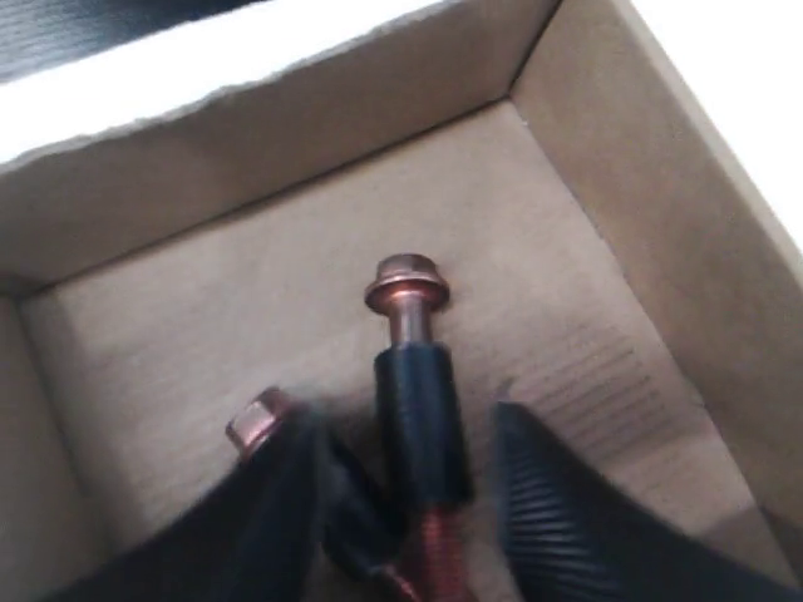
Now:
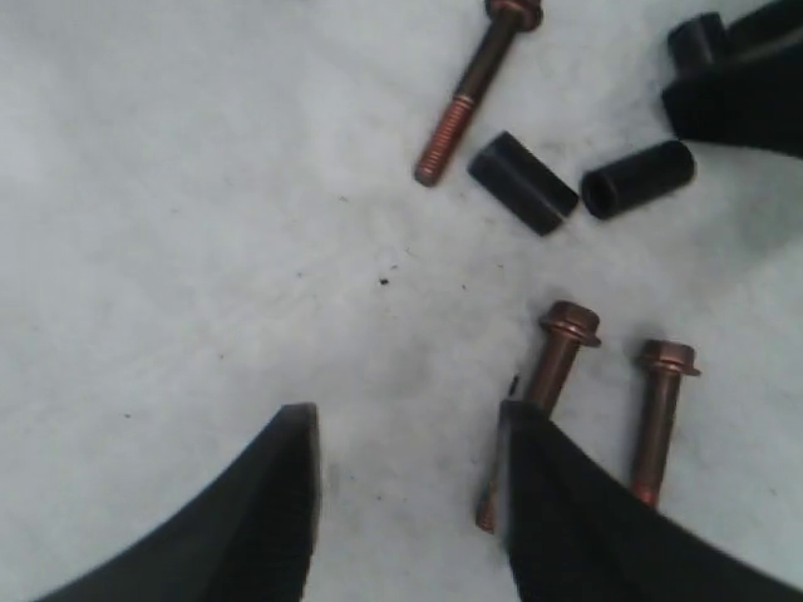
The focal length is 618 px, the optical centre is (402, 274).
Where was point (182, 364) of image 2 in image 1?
out of view
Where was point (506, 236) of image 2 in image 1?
out of view
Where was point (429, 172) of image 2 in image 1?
out of view
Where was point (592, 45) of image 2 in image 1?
out of view
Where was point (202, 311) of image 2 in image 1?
out of view
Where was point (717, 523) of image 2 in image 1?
out of view
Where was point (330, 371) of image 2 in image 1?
out of view
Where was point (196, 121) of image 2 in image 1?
out of view
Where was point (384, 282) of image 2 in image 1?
out of view
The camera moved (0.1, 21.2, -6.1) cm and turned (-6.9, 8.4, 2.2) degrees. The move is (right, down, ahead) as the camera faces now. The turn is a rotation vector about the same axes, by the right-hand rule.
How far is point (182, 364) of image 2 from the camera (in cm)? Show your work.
Same point in image 1: out of view, so can't triangulate
Depth ≈ 18.2 cm
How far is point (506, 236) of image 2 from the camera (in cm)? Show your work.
Same point in image 1: out of view, so can't triangulate
Depth ≈ 21.1 cm
